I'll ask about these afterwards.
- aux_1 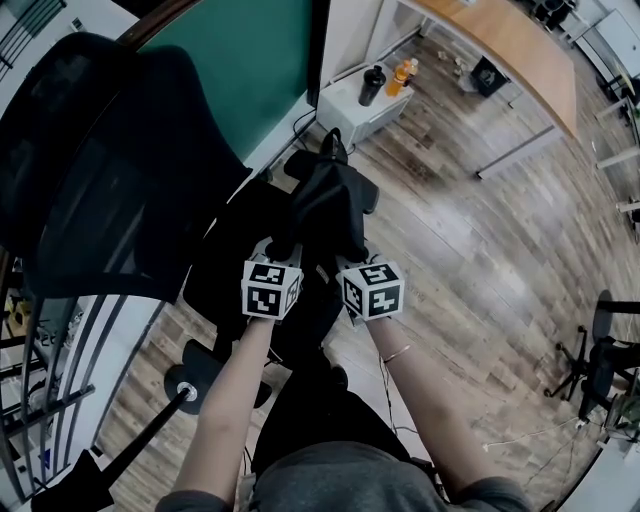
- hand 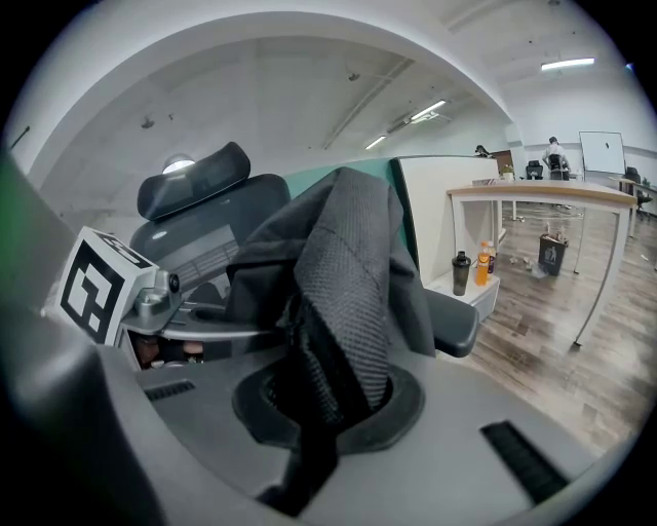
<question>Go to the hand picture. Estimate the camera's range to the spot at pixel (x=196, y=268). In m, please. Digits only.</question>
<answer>0.327</answer>
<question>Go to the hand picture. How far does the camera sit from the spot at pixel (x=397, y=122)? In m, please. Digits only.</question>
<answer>3.871</answer>
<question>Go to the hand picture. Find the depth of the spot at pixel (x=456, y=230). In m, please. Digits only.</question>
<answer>0.848</answer>
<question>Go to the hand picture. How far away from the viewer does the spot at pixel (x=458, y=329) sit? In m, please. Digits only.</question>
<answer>0.140</answer>
